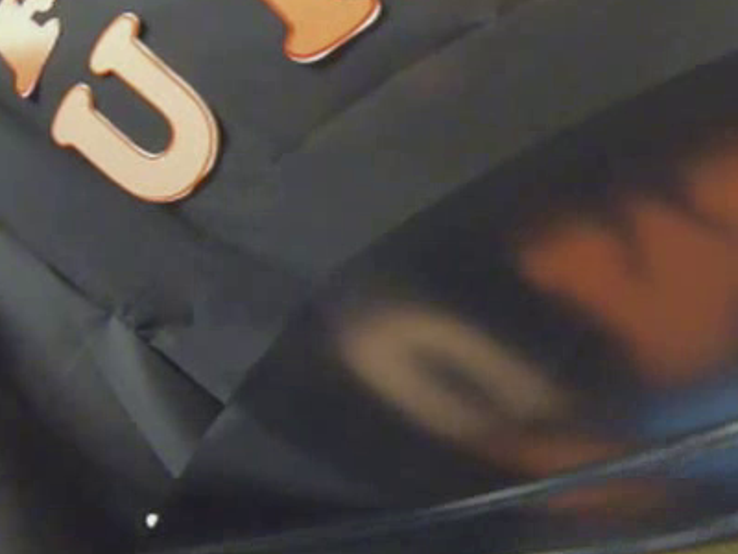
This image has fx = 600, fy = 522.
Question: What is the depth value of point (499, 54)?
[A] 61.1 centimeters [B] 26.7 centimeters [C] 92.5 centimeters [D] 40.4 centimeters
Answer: [A]

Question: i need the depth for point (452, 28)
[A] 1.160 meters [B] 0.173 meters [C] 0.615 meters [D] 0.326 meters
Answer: [C]

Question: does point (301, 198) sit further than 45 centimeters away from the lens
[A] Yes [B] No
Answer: [A]

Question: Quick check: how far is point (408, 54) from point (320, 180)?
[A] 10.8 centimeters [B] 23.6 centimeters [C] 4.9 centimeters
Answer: [B]

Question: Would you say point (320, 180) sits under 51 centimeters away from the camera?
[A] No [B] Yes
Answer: [A]

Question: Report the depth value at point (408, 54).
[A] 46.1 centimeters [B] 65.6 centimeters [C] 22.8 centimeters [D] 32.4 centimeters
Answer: [B]

